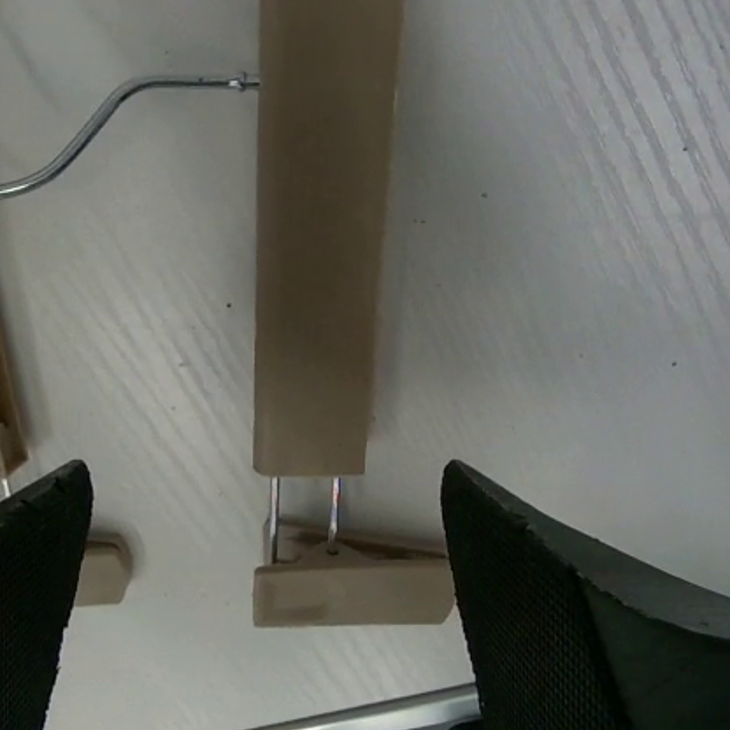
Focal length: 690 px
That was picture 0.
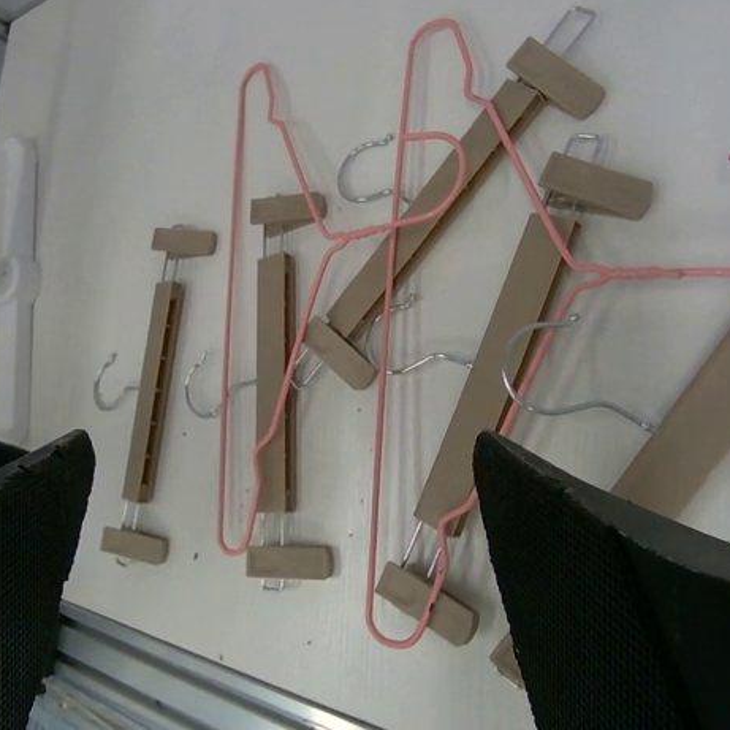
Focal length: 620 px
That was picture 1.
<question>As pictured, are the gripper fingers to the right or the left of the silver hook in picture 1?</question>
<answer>Left.</answer>
